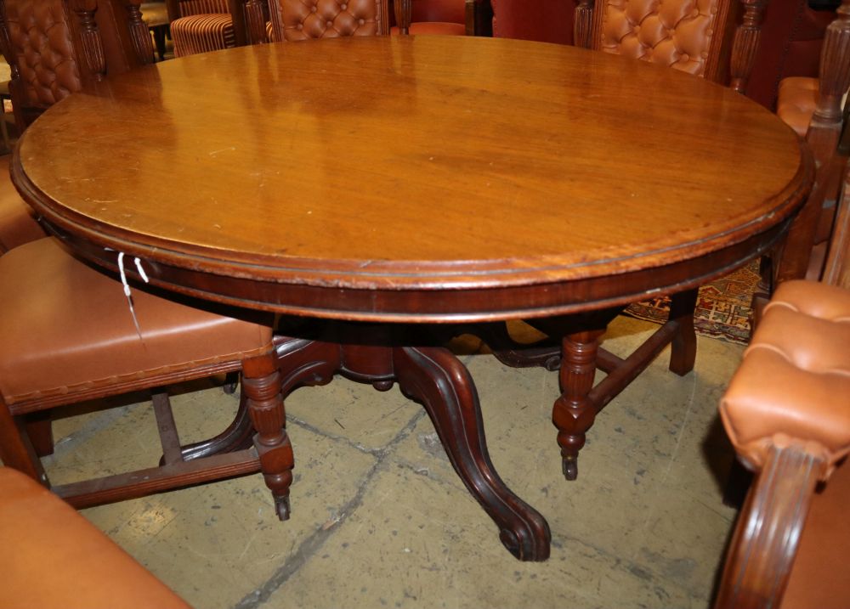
Of the carved pedestal base near (416, 385) and the patterned rug near (713, 307), which lies nearer to the camera?
The carved pedestal base
Guess how far the brown leather seat cushion near (797, 102) is from the lens. Round it.
8 ft
How far does the camera sit from the white string tag near (128, 288)? Round it.
5 ft
Is the point at (2, 374) in front of the point at (609, 215), as seen from the camera? Yes or no?
No
How far is the patterned rug near (713, 307) away from the white string tag near (128, 288)? Round it.
5 ft
